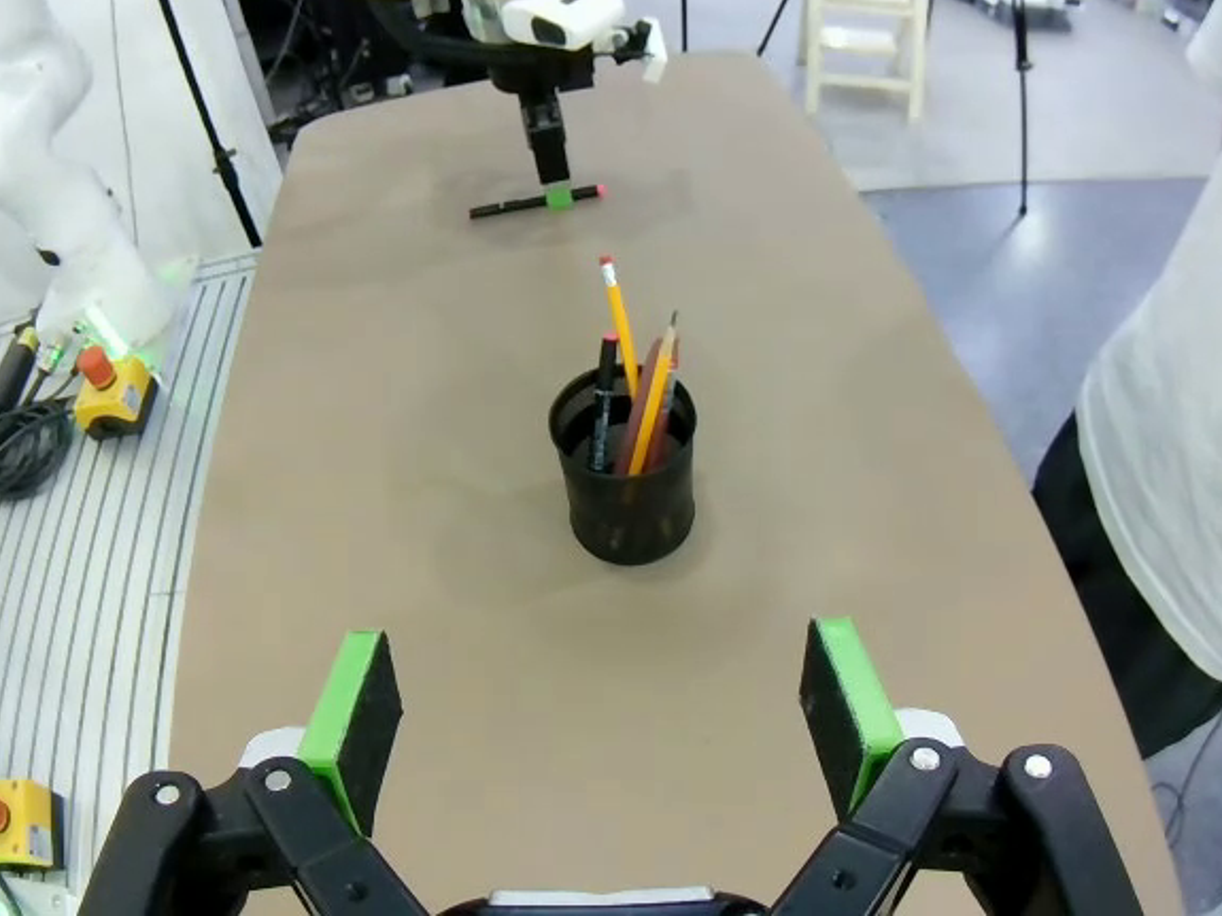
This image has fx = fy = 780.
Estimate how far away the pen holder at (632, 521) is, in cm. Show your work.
True size ≈ 12.1 cm
Edge pixels: (622, 368), (622, 564)
Apparent size = 564 − 368 = 196 px
Distance from the camera = focal length × true size / apparent size = 780 × 12.1 / 196 = 48.2 cm
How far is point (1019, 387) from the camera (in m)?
1.711
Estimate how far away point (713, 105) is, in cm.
83.4
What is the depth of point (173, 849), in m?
0.076
